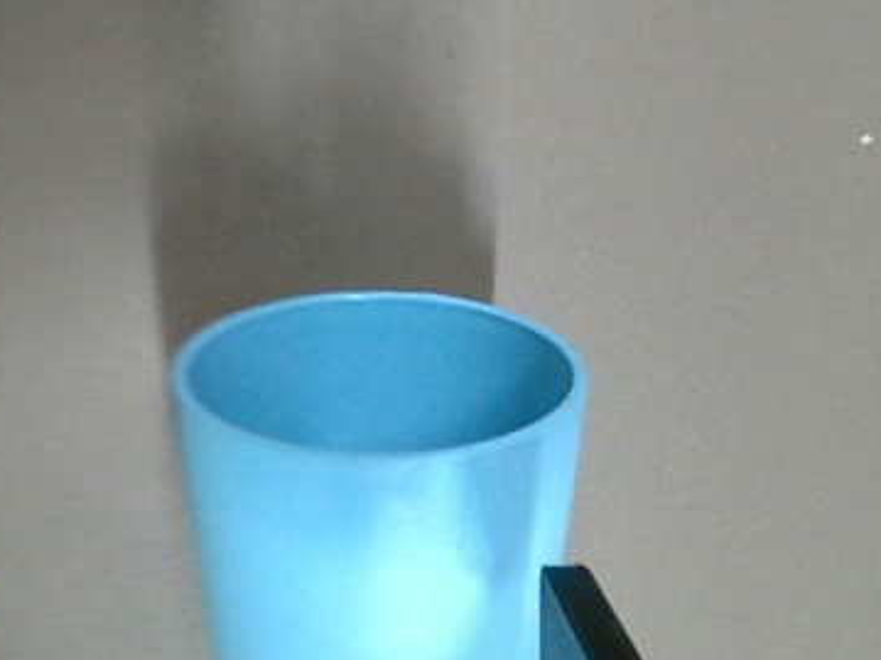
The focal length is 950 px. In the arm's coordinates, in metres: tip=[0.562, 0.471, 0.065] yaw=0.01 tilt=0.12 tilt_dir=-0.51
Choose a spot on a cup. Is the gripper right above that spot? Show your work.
Cup: pixel (349, 567)
Spot straight below the gripper: (262, 585)
Offset right in the picture ≈ 0.014 m
Offset up in the picture ≈ 0.008 m
Picture right, in the arm's axes = (cos(yaw), sin(yaw)) = (cos(0.01), sin(0.01)) = (1.000, 0.010)
Picture up, in the arm's axes = (-sin(yaw), cos(yaw)) = (-0.010, 1.000)
Move = offset right * picture right + offset up * picture up = 0.014 * (1.000, 0.010) + 0.008 * (-0.010, 1.000) = (0.014, 0.008) m
New position = tip + move = (0.562, 0.471) + (0.014, 0.008) = (0.576, 0.479) m
Distance to move = sqrt(0.014^2 + 0.008^2) = 0.016 m
Lined up (within 0.02 m)? 0.016 < 0.02, so yes
